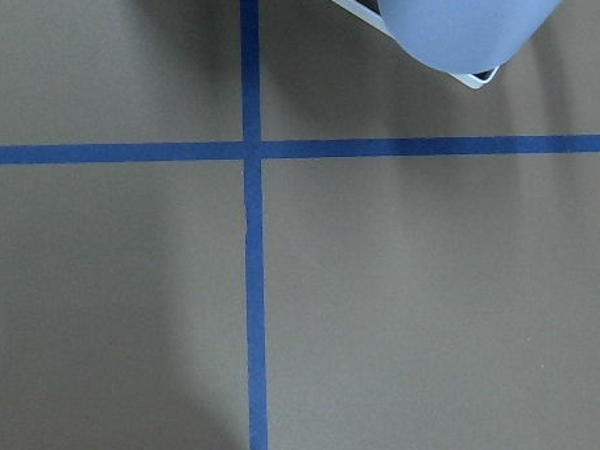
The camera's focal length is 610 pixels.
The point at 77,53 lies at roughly 34.0 centimeters from the camera.
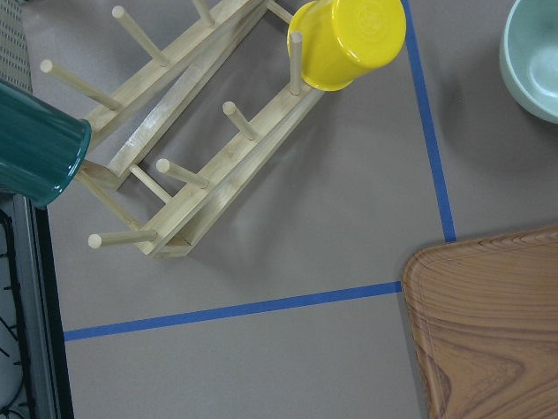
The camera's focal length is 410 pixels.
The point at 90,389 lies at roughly 41.6 centimeters from the camera.
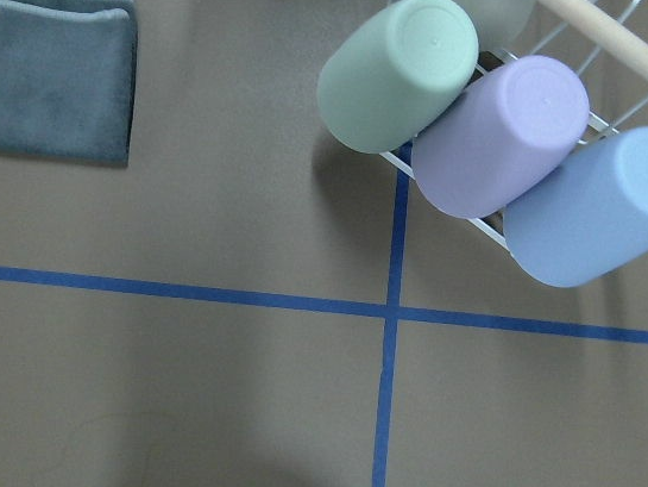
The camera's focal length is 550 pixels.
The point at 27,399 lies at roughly 40.5 centimeters from the camera.
